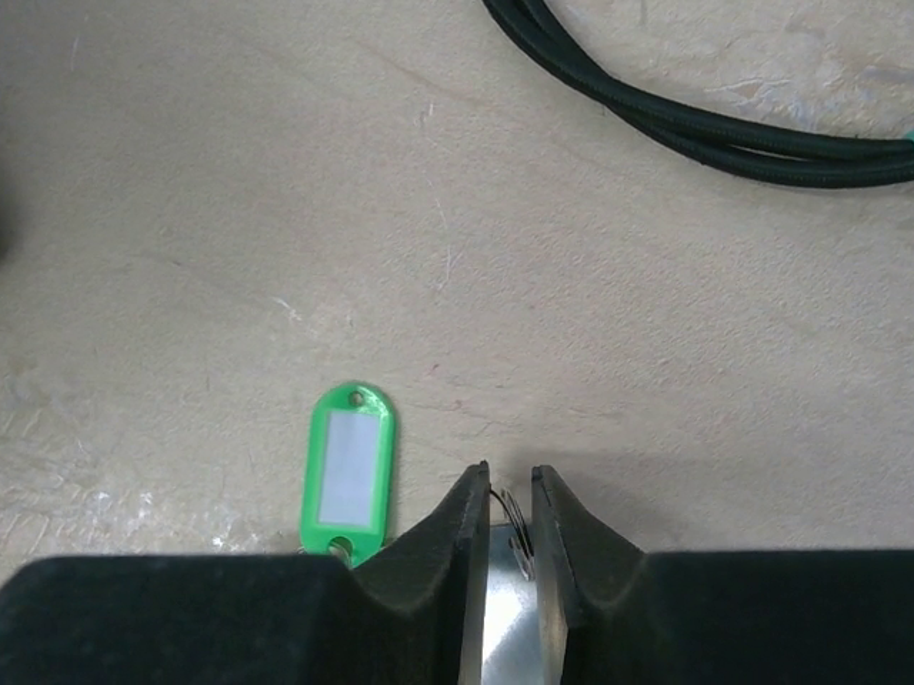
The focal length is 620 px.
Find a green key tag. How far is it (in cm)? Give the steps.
Location: (353, 424)
Edges: (305, 469), (391, 478)
Size in pixels = √((391 - 305)² + (478 - 469)²) = 86 px
Actual size ≈ 2.3 cm
Distance from the camera = focal length × actual size / size in pixels = 620 × 2.3 / 86 = 16.6 cm
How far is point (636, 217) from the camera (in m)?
0.153
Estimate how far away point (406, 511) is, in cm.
16.4
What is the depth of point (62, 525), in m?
0.173
